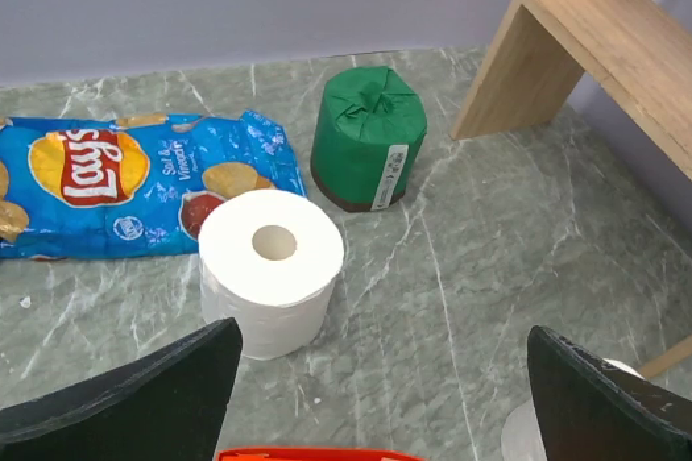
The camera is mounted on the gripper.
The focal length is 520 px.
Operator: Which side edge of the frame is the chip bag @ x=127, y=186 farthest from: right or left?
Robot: right
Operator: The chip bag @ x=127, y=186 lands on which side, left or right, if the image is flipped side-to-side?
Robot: right
